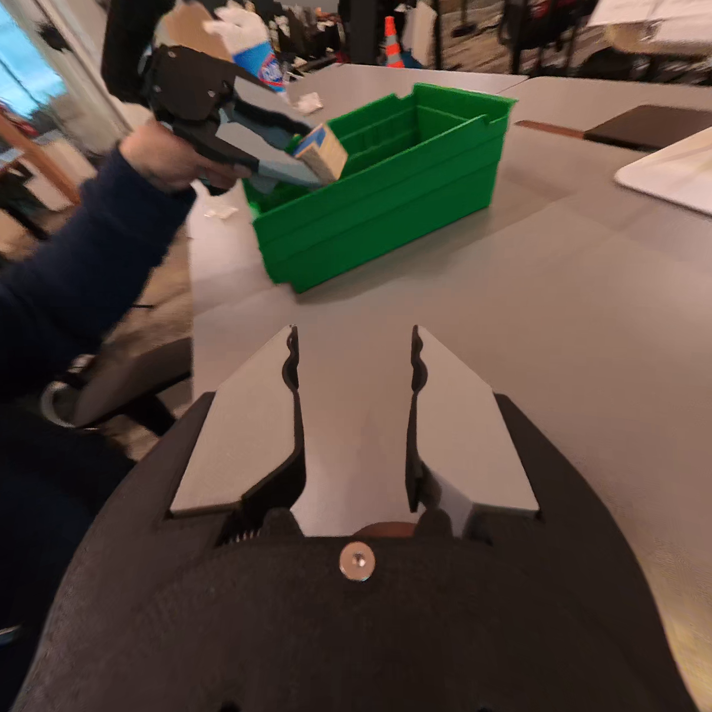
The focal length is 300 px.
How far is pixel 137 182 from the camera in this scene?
1.010 ft

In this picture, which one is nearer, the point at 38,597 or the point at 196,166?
the point at 38,597

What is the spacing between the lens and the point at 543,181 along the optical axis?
0.370 m

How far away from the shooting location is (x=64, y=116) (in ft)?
14.190

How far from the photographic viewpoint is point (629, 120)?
404mm

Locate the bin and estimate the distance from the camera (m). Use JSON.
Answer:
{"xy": [377, 219], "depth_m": 0.324}

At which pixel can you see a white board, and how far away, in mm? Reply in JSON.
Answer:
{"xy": [674, 173], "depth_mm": 309}

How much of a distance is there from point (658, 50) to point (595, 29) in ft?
13.923

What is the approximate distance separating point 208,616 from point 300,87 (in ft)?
5.527

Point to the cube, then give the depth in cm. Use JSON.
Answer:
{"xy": [322, 152], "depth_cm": 29.0}

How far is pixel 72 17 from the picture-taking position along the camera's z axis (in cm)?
400.6

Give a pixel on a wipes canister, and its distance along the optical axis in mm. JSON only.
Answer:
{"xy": [262, 61], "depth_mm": 593}

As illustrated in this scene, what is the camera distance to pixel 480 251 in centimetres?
32.3

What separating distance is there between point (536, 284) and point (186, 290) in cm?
225.8

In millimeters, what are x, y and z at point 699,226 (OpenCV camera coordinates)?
(304, -114, 264)

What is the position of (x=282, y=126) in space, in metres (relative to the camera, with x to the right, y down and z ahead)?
(-0.076, -0.237, 0.309)

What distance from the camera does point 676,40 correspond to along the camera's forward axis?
220 mm

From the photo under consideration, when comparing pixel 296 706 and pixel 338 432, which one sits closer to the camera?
pixel 296 706

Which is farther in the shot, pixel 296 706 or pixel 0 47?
pixel 0 47

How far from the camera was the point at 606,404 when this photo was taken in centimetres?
19.6

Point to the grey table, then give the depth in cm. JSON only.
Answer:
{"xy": [539, 308], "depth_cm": 25.7}
